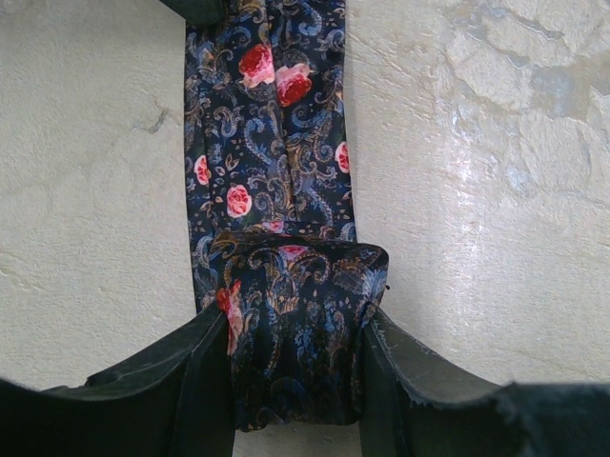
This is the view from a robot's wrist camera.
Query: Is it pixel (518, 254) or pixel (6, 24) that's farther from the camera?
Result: Pixel (6, 24)
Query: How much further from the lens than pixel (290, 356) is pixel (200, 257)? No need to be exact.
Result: Roughly 2 inches
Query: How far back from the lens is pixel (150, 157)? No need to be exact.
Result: Roughly 7 inches
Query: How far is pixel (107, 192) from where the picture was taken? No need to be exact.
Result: Roughly 7 inches
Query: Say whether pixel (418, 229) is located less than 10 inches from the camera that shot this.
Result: Yes
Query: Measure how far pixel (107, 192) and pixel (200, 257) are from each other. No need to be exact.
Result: Roughly 2 inches
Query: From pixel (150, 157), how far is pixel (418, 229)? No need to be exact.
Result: Roughly 5 inches
